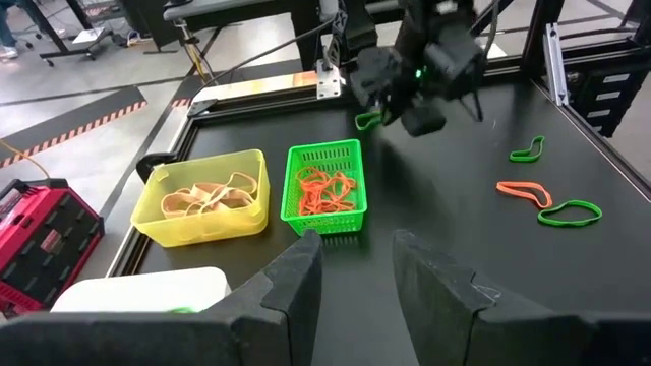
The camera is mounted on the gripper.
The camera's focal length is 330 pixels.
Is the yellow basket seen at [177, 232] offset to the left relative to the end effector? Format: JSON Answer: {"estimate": true}
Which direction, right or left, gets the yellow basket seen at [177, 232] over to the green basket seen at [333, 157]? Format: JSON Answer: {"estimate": "right"}
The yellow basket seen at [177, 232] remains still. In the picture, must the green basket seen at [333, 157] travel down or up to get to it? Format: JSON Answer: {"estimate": "down"}
